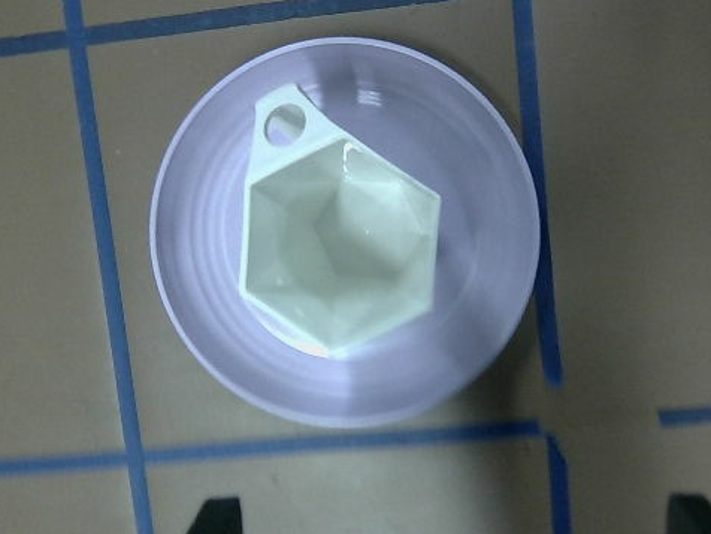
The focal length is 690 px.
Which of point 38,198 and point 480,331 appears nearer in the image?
point 480,331

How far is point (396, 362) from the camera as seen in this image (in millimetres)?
376

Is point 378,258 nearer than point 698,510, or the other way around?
point 698,510

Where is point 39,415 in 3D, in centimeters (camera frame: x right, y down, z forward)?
(-18.2, 8.5, 41.6)

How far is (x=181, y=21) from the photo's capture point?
0.372m

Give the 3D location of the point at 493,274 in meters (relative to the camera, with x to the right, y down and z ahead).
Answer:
(0.072, 0.004, 0.357)

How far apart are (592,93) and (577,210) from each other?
0.061 meters

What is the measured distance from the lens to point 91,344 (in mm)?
406

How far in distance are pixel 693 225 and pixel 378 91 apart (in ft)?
0.588

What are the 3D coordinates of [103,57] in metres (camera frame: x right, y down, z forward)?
(-0.135, -0.113, 0.381)

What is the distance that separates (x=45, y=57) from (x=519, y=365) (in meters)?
0.307

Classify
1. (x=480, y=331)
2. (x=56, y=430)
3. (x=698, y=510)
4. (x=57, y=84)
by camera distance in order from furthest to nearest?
(x=56, y=430) > (x=57, y=84) > (x=480, y=331) > (x=698, y=510)

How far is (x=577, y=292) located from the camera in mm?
364

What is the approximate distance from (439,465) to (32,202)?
0.271 meters

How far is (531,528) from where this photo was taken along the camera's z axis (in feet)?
1.267

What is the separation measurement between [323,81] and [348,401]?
169 millimetres

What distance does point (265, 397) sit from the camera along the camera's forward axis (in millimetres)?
374

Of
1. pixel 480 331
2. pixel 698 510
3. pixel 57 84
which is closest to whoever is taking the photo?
pixel 698 510

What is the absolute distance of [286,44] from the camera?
0.367 m

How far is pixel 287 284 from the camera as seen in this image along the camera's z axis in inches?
14.67

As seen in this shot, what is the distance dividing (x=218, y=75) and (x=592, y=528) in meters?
0.323

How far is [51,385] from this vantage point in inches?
16.25
